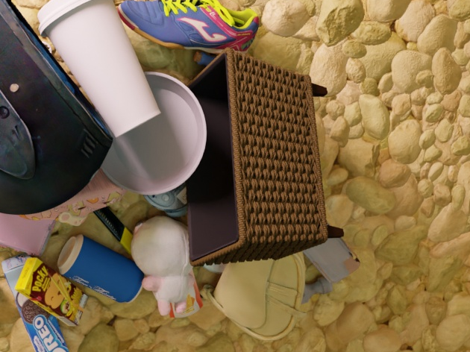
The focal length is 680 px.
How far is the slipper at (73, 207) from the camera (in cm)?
116.2
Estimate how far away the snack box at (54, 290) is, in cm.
118.7
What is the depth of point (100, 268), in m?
1.185
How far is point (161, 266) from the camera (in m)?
1.177
